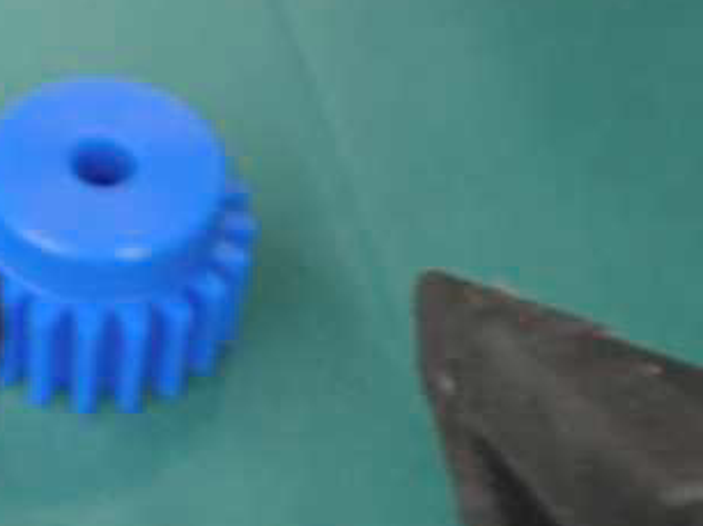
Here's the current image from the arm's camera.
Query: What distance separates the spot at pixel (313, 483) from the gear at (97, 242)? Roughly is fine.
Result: The distance is about 7 centimetres.
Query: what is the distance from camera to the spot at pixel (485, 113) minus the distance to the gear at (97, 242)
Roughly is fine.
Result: I'd say 11 centimetres.
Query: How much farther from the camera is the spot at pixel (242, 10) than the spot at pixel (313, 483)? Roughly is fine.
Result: That's about 9 centimetres.
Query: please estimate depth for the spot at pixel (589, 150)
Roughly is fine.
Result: The spot at pixel (589, 150) sits about 39 centimetres away.
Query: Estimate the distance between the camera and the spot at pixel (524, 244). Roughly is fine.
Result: Depth: 36 centimetres.
